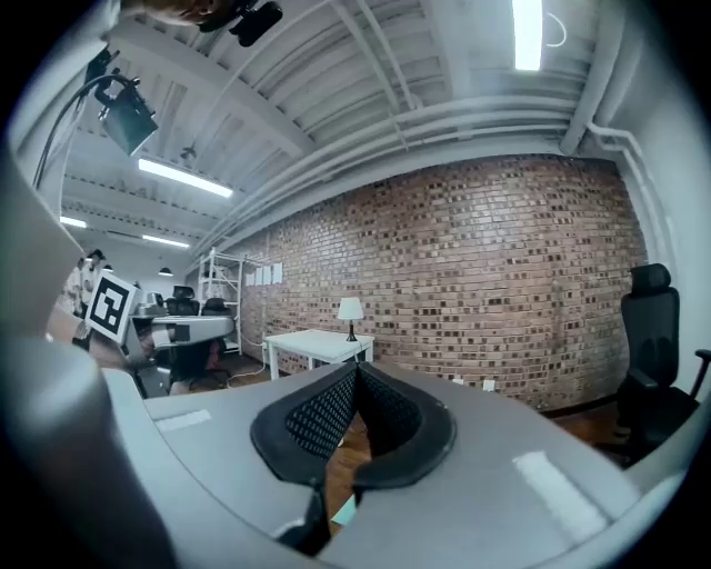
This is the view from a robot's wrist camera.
Q: Which is nearer to the camera, would you say: the spot at pixel x=224, y=249 or the spot at pixel x=288, y=246?
A: spot at pixel x=288, y=246
Q: How far off is the spot at pixel x=263, y=256 from whoever took this picture in centimeters? Digits only.
A: 260
Q: Which of these two is further from the camera: the spot at pixel x=270, y=331, the spot at pixel x=491, y=258?
A: spot at pixel x=270, y=331
Q: Distance from the spot at pixel x=270, y=331 to the spot at pixel x=224, y=249 in centimeters? Digits only.
A: 294
